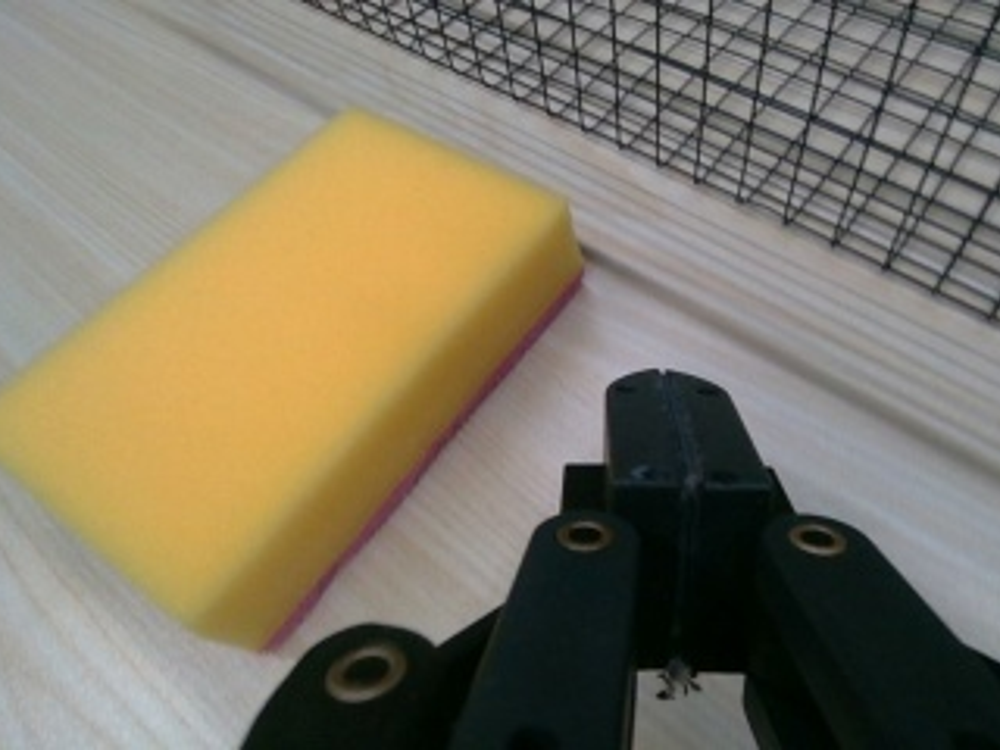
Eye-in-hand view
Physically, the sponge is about 108mm in length.
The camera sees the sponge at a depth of 137mm.
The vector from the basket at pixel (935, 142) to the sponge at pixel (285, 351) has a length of 176mm.
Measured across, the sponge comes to 73mm.
